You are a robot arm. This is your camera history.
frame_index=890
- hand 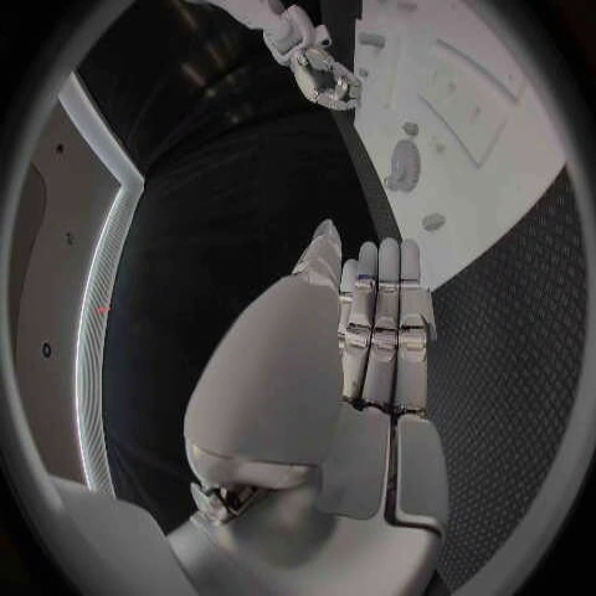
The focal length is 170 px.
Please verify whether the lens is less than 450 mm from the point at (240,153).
No
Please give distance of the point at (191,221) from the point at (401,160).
I'd say 1107 mm.
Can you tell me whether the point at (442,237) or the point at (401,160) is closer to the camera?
The point at (442,237) is the nearer one.
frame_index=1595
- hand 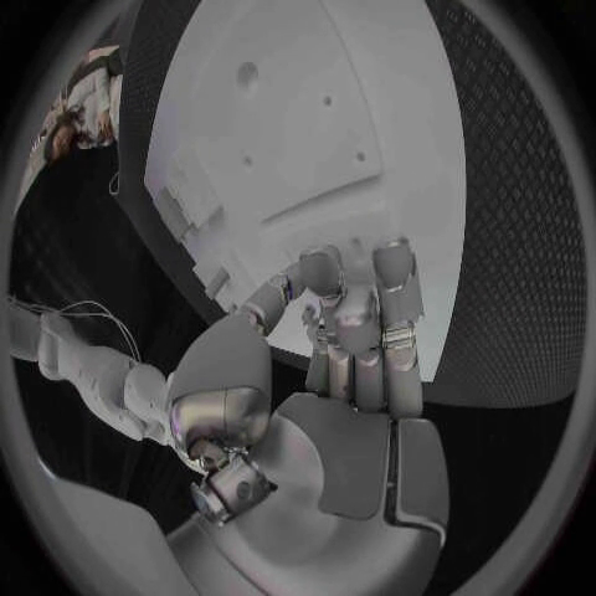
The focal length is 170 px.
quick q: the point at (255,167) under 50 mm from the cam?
No
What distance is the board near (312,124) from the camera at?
I'd estimate 76 mm.
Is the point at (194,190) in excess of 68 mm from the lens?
Yes
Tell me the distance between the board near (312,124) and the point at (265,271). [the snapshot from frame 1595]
136 mm
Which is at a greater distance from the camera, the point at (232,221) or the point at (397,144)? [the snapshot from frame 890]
The point at (232,221) is more distant.
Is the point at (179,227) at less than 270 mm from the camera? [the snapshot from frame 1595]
Yes
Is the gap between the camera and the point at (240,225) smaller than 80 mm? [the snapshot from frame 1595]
No
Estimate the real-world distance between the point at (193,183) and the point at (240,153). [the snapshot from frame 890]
Estimated: 397 mm.
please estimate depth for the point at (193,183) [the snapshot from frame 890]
997 mm.
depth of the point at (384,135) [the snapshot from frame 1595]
Roughly 70 mm.
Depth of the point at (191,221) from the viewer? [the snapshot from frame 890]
It's 892 mm away.
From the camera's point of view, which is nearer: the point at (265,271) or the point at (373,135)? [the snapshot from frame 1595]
Going with the point at (373,135).
